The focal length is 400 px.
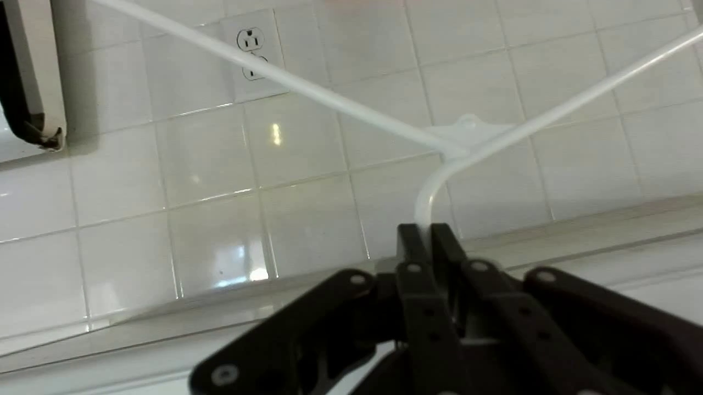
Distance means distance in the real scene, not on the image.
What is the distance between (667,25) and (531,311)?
0.62m

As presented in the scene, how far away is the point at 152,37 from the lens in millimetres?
545

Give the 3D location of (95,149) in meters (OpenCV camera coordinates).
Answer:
(-0.340, -0.067, 0.530)

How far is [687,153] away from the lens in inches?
20.14

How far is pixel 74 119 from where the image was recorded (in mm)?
535

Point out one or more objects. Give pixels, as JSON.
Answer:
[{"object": "white hanger", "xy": [460, 156]}]

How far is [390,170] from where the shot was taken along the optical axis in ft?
1.71

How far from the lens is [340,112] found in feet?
1.74

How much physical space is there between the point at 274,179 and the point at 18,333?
1.221ft

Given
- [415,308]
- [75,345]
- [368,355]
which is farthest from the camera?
[75,345]

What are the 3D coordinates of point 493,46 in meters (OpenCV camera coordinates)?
(0.184, -0.202, 0.531)

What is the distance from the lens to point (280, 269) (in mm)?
511

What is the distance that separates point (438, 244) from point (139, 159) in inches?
19.46

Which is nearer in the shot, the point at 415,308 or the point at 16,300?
the point at 415,308

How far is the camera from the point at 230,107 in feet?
1.75

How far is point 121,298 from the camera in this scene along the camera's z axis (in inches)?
20.07

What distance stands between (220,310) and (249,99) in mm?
275
